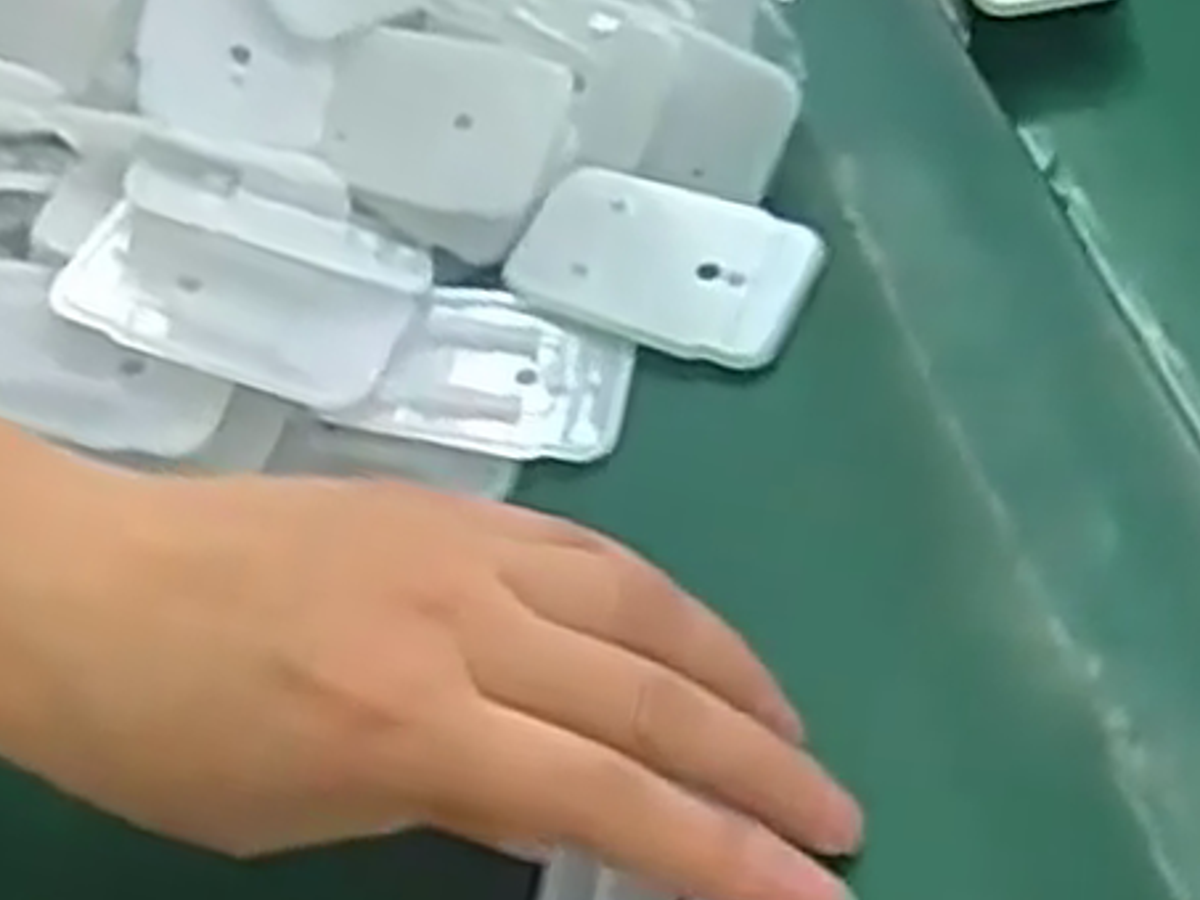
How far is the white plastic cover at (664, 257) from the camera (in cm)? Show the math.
Edge pixels: (532, 218), (802, 309)
Real span ≈ 6.9 cm
Span in the image = √((802 - 532)² + (309 - 218)²) = 285 px
Focal length ≈ 1900 px
Distance from the camera = focal length × real span / span in the image = 1900 × 6.9 / 285 = 46.0 cm
